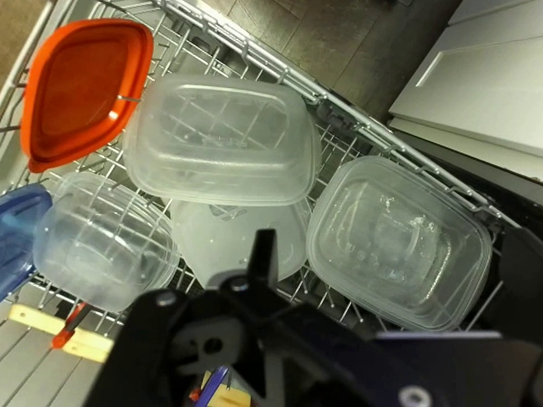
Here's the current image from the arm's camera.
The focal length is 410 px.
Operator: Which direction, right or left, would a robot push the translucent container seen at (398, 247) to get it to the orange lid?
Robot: Left.
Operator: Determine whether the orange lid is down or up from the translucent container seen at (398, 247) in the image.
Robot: Up.
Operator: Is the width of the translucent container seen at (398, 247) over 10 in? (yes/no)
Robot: No.
